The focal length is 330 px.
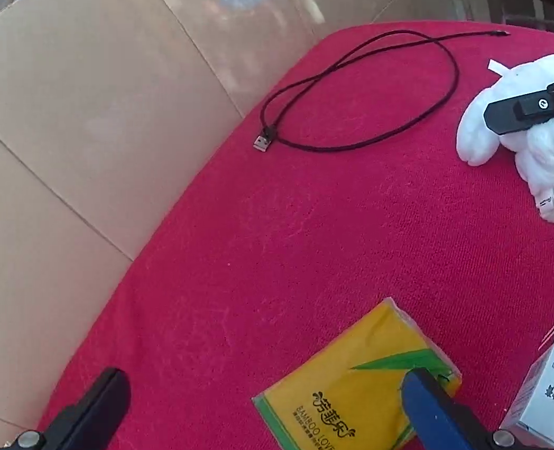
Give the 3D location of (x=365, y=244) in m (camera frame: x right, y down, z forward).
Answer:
(0.052, 0.010, 0.186)

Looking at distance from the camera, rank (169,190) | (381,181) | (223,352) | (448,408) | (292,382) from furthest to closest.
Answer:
(169,190) > (381,181) > (223,352) > (292,382) > (448,408)

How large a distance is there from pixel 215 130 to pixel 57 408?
0.31 metres

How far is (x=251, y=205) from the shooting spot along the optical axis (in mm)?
249

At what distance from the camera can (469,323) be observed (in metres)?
0.13

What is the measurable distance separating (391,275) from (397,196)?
5.7 centimetres

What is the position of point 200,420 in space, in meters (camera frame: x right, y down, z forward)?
(-0.043, 0.108, 0.155)

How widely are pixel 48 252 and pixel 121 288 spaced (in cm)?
7.3

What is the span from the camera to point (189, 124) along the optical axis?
303mm

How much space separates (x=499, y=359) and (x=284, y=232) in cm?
15.2

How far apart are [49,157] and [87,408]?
8.26 inches

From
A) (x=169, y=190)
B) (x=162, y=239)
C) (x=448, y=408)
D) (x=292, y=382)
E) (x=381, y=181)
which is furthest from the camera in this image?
(x=169, y=190)

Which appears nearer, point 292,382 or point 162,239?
point 292,382

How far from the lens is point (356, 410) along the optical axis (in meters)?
0.11

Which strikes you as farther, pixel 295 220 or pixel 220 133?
pixel 220 133

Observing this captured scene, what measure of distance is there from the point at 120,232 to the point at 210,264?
0.10m

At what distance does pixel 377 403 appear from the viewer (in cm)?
10.9

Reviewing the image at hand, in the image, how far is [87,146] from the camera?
22.9cm

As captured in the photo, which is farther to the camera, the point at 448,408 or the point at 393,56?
the point at 393,56

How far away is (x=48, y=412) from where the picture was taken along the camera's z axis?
20.0 centimetres

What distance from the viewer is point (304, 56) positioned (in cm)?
41.0

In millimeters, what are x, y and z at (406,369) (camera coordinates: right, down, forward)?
(53, 56, 115)

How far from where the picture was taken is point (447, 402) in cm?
7.6
